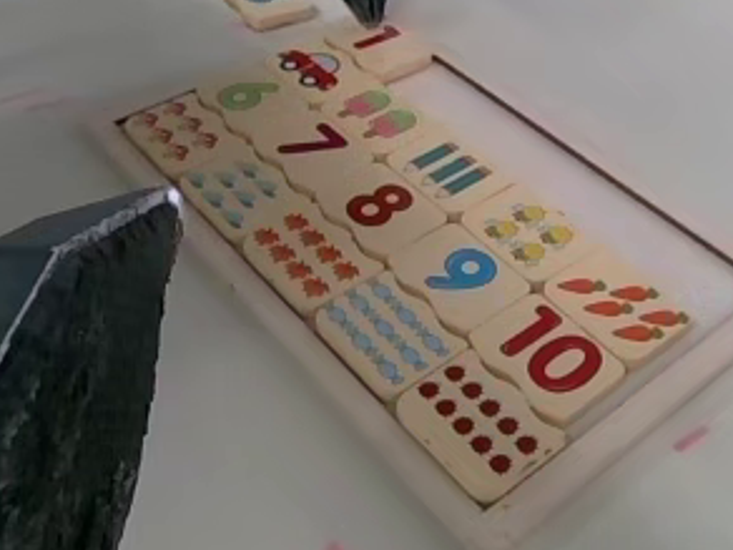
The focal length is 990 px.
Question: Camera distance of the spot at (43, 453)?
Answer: 7.3 cm

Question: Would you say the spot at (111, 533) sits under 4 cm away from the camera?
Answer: No

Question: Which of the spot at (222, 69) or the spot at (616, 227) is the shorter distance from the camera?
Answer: The spot at (616, 227)

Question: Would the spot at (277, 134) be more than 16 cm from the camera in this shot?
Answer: Yes

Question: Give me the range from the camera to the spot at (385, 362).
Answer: 25.5 cm

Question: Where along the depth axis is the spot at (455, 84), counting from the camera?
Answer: 34.4 cm

